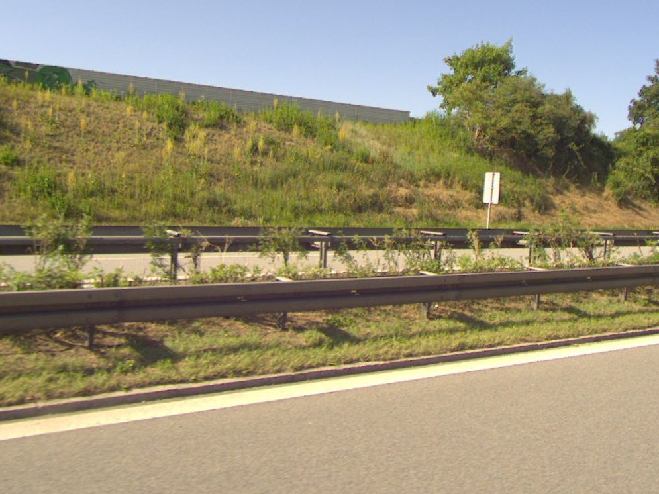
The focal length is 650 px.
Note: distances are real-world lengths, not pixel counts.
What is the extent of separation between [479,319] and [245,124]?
74.1ft

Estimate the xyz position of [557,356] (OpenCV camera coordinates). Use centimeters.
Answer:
(239, 110, 714)

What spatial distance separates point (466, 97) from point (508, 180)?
235 inches

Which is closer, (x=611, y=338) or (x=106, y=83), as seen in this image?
(x=611, y=338)

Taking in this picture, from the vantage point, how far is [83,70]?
93.5 feet

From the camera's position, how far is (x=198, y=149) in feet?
85.4

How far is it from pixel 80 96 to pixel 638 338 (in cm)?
2481

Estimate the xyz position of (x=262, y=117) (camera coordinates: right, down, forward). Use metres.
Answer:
(-3.41, -6.28, 32.36)

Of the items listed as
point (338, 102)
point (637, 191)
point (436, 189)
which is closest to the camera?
point (436, 189)

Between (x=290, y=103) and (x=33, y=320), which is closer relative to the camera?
(x=33, y=320)

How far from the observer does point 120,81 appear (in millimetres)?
29460

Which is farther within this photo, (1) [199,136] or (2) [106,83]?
(2) [106,83]

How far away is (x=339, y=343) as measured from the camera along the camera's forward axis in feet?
21.4

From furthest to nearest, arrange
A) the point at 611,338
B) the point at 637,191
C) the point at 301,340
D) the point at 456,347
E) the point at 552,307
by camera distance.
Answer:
1. the point at 637,191
2. the point at 552,307
3. the point at 611,338
4. the point at 456,347
5. the point at 301,340

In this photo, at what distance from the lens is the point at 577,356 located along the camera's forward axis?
285 inches

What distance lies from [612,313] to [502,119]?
3084cm

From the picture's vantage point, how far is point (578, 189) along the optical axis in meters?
40.8

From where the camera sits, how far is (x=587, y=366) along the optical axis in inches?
259

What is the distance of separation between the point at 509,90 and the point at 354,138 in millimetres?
14081

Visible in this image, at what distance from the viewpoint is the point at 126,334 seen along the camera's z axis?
5.93 m

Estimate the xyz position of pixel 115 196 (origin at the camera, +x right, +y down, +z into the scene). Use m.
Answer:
(-7.61, -1.73, 22.63)

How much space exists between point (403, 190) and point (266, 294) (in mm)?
23334

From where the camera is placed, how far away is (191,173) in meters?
25.4
